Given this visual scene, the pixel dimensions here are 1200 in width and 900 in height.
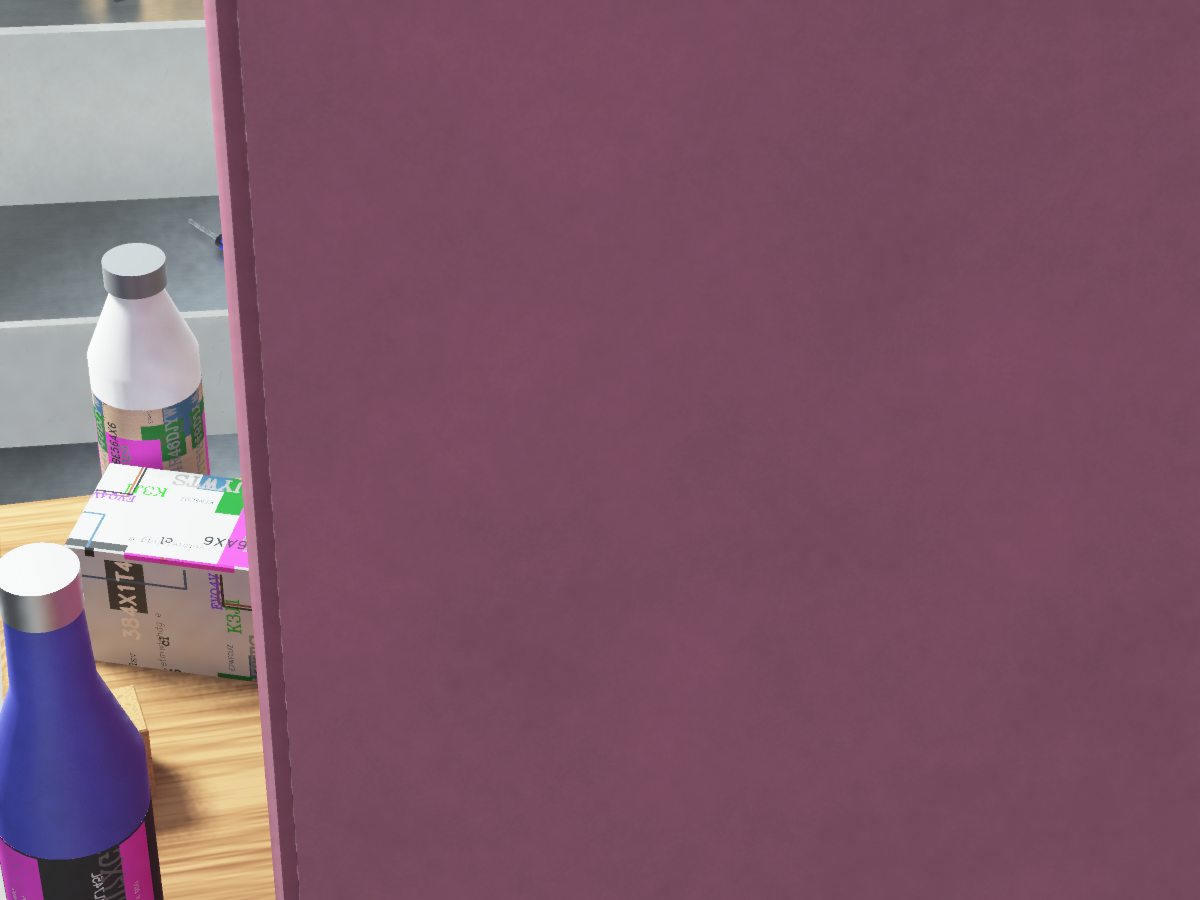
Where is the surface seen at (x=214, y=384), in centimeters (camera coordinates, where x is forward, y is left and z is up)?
(260.0, 43.1, 7.3)

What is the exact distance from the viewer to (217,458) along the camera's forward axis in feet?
8.129

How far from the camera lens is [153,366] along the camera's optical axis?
3.661 feet

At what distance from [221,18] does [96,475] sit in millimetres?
2105

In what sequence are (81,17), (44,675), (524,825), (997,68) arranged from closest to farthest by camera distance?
(997,68) < (524,825) < (44,675) < (81,17)

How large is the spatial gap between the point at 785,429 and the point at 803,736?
0.086 metres

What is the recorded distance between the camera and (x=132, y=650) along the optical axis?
112.4 centimetres

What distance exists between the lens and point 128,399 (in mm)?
1123

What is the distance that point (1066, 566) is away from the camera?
0.498 metres

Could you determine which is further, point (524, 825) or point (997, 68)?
point (524, 825)

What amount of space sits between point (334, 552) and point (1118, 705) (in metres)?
0.186

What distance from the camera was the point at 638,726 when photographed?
0.504 m

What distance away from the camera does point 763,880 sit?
0.540 m

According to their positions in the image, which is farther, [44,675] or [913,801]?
[44,675]

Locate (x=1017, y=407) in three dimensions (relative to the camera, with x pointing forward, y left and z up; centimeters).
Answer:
(47.0, -8.4, 0.9)

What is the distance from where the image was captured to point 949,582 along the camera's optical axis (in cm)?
49.5

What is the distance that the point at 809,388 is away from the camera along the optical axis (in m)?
0.458

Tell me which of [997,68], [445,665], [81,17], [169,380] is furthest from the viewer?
[81,17]

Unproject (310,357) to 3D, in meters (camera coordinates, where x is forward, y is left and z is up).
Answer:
(0.433, 0.054, 0.017)

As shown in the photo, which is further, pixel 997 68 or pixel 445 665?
pixel 445 665

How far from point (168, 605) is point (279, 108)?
729 millimetres

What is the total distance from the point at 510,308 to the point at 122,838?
506 mm

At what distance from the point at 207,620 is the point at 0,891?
98.5 centimetres
